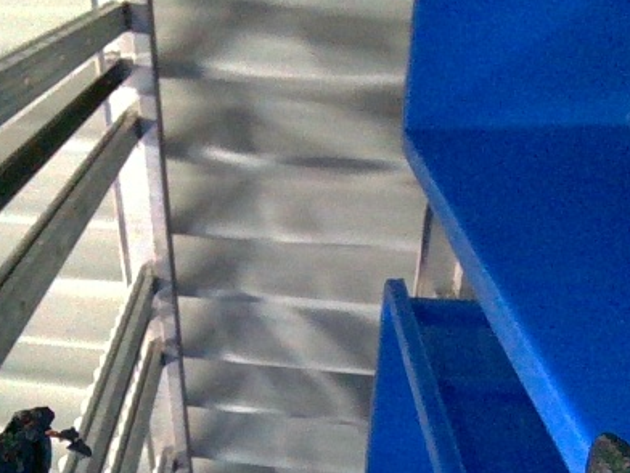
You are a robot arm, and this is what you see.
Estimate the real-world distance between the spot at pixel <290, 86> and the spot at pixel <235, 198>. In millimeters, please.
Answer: 224 millimeters
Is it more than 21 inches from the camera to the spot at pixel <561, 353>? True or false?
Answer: false
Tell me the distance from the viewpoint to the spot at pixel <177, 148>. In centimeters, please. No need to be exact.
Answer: 114 centimeters
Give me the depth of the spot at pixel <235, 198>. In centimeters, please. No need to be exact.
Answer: 118 centimeters
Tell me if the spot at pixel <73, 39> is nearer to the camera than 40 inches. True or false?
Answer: true
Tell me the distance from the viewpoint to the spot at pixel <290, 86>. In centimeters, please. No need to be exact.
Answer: 109 centimeters
